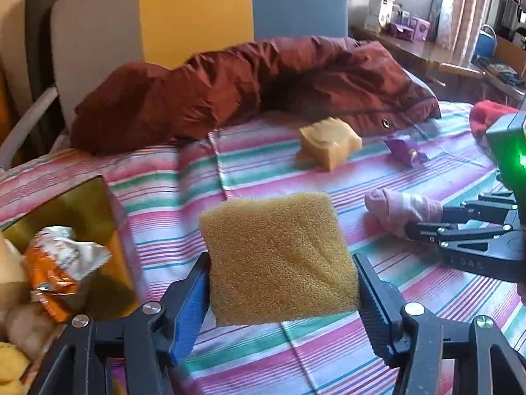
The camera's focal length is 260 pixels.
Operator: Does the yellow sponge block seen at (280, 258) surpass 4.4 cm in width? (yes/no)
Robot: Yes.
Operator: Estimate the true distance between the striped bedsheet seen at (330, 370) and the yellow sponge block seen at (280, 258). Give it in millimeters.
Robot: Around 134 mm.
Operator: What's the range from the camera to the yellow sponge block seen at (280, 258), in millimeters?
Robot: Around 101 mm.
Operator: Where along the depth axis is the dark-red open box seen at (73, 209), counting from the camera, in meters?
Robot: Around 0.223 m.
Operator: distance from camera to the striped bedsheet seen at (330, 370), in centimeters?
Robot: Around 16.3 cm.
